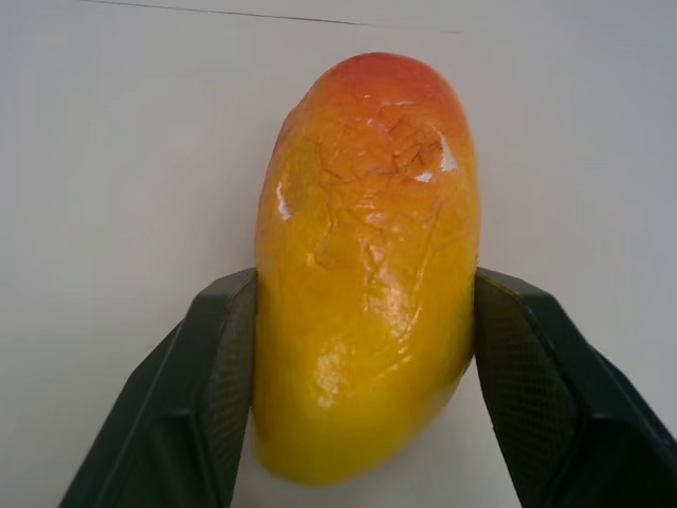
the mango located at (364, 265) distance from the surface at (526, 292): 29 millimetres
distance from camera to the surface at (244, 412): 76 millimetres
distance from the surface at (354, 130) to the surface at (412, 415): 56 millimetres
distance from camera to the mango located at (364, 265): 75 millimetres
